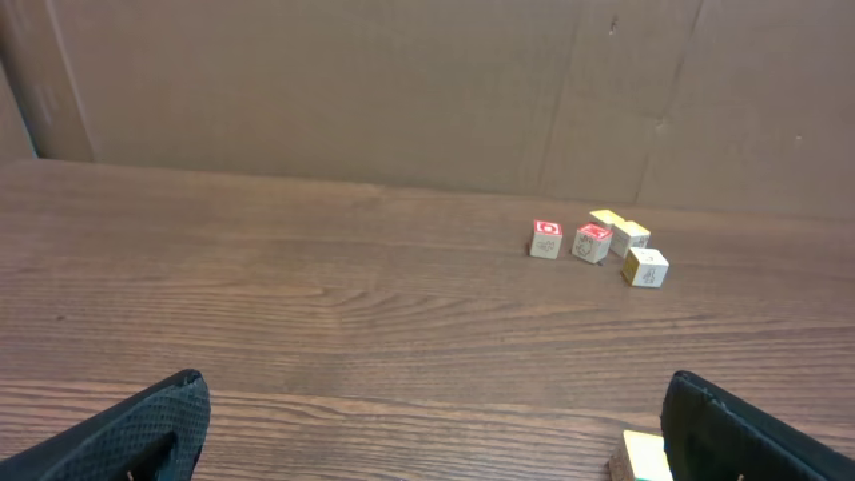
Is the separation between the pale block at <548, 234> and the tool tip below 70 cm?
Yes.
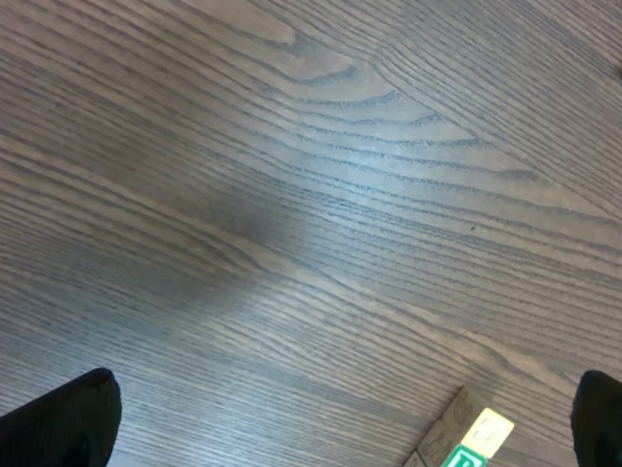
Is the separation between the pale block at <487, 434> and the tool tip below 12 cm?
No.
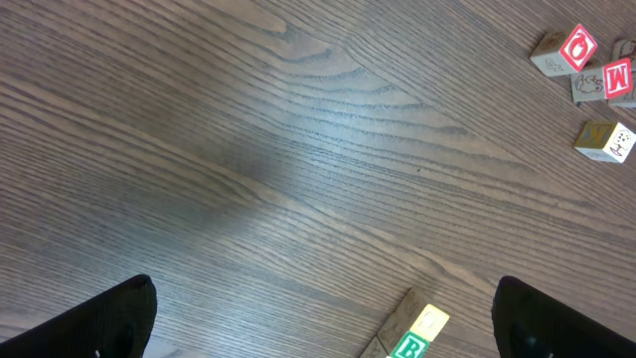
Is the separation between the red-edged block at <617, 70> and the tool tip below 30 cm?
No.
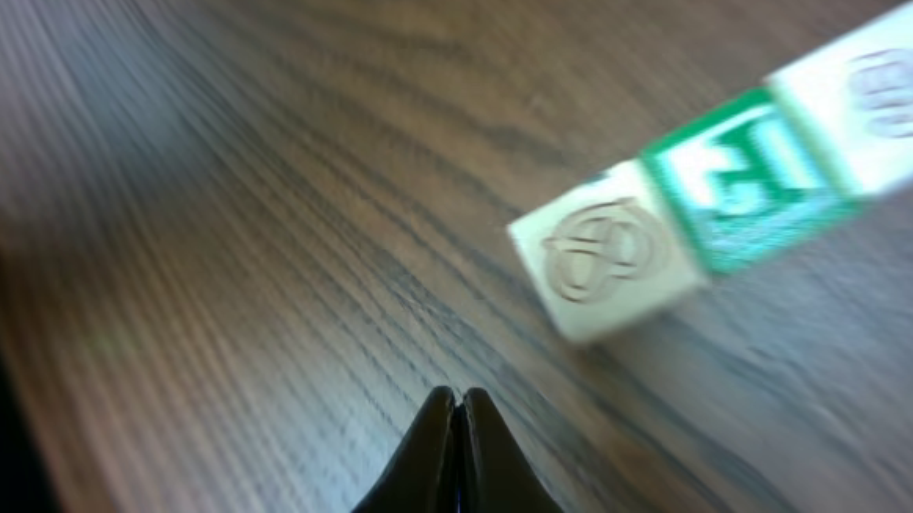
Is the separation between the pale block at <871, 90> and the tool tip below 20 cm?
Yes.
